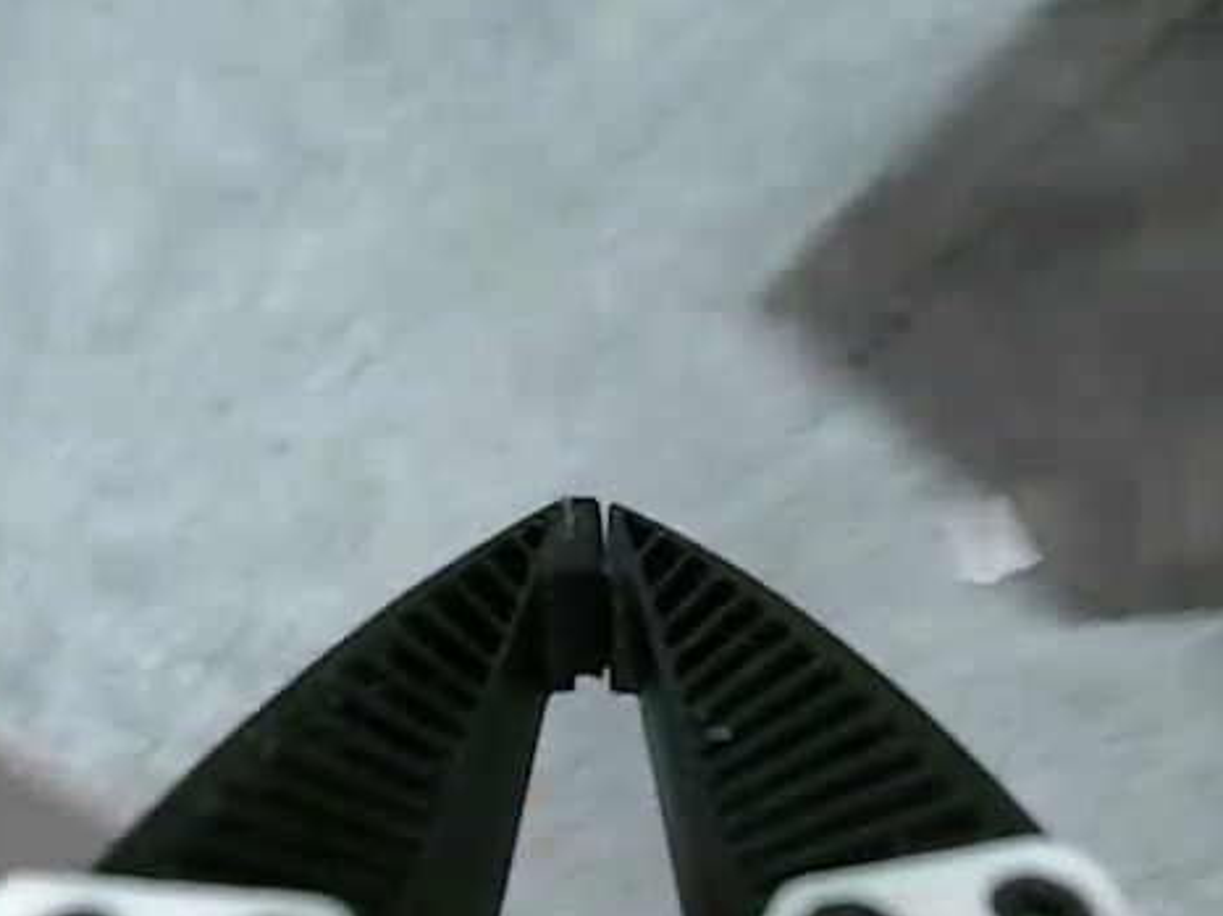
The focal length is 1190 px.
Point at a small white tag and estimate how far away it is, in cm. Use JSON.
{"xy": [988, 547], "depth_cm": 23.7}
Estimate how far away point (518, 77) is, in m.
0.207
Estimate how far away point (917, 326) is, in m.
0.220
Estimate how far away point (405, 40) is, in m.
0.205
